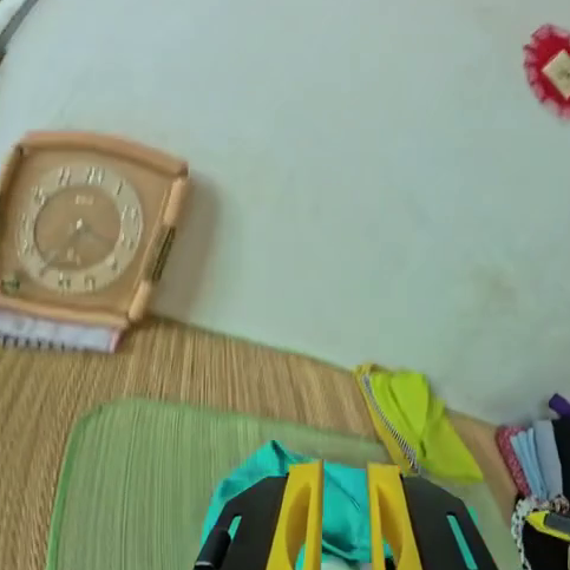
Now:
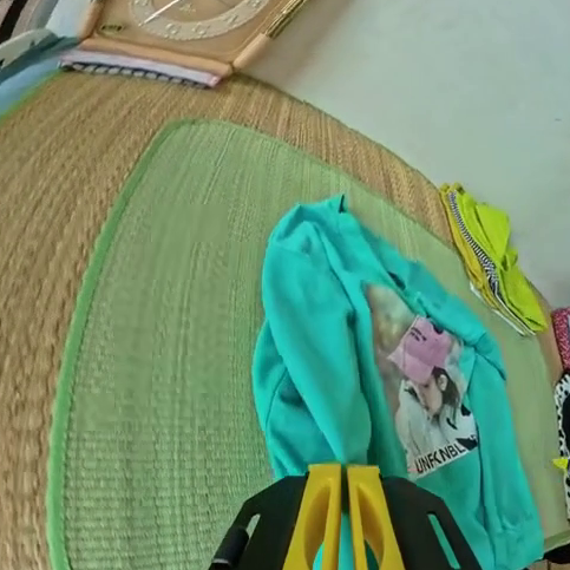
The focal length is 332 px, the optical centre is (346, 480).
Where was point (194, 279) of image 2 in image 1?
out of view
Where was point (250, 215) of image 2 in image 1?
[167, 516]
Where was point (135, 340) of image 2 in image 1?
out of view
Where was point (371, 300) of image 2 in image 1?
out of view
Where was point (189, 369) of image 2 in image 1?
out of view
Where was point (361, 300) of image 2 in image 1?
out of view
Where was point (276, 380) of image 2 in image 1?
out of view
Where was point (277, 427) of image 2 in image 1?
out of view
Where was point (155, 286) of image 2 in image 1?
out of view
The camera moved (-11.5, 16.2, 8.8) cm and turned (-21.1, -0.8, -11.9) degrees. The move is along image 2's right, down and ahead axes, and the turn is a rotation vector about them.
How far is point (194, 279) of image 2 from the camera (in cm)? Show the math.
Match in image 1: out of view, so can't triangulate
Estimated depth ≈ 26.3 cm
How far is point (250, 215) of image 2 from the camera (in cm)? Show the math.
Match in image 1: (167, 516)
Lens distortion: too large to triangulate
Estimated depth ≈ 31.1 cm
